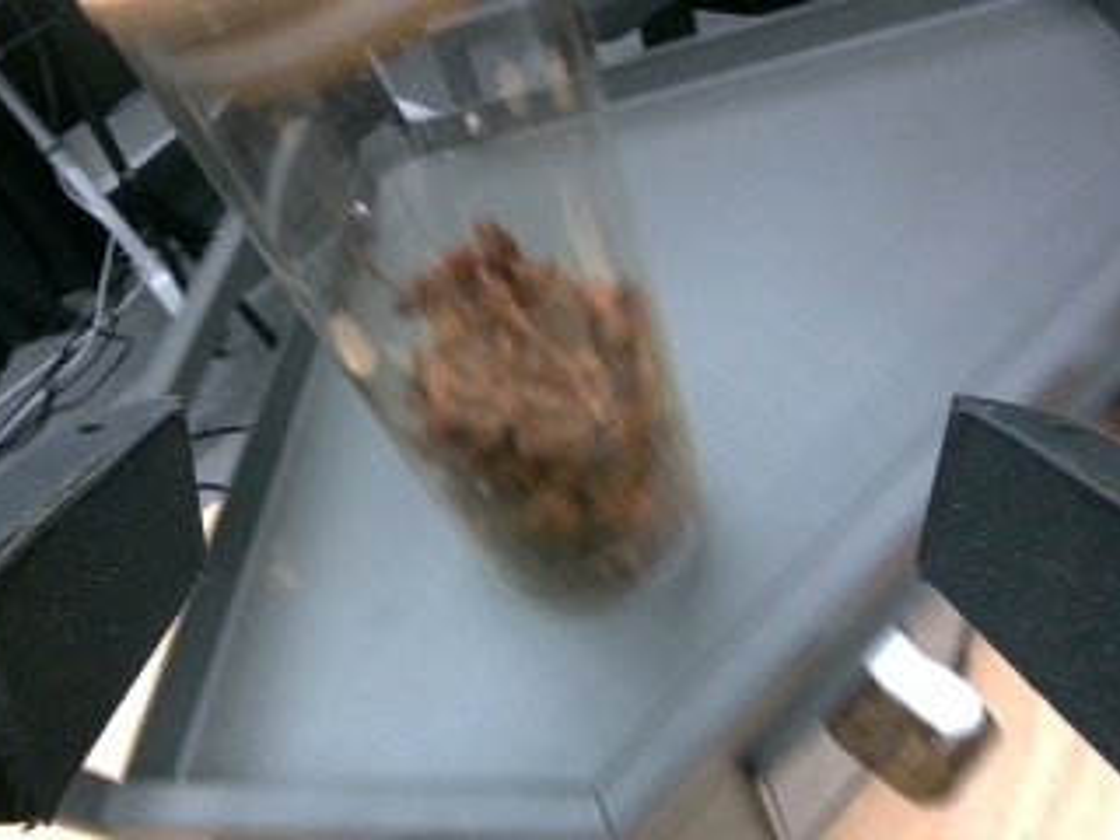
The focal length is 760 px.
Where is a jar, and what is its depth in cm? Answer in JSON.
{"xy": [400, 120], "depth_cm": 11.6}
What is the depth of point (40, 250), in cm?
210.0
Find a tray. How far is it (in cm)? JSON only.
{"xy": [936, 173], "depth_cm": 25.2}
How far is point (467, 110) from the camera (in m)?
0.119
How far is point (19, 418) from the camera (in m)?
1.959
